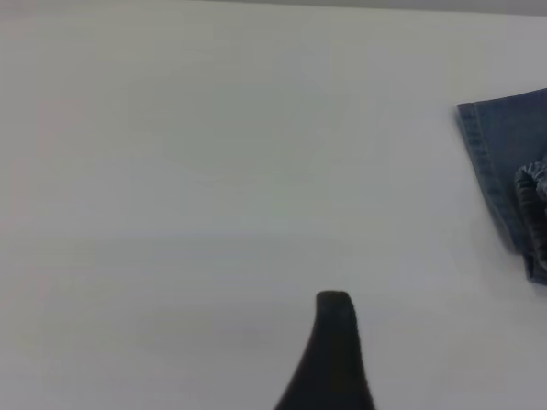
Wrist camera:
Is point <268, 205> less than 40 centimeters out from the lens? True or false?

false

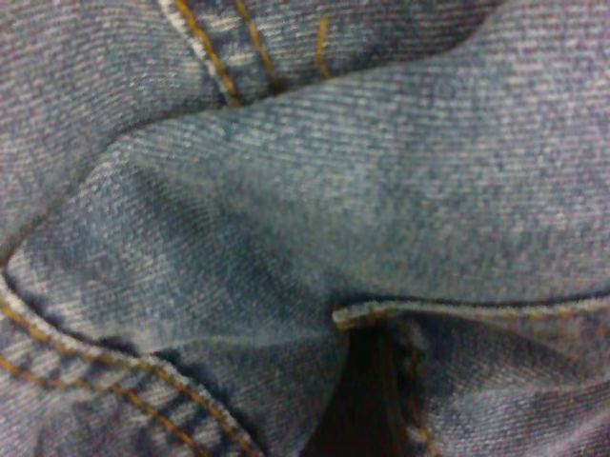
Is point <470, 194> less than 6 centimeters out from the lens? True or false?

false

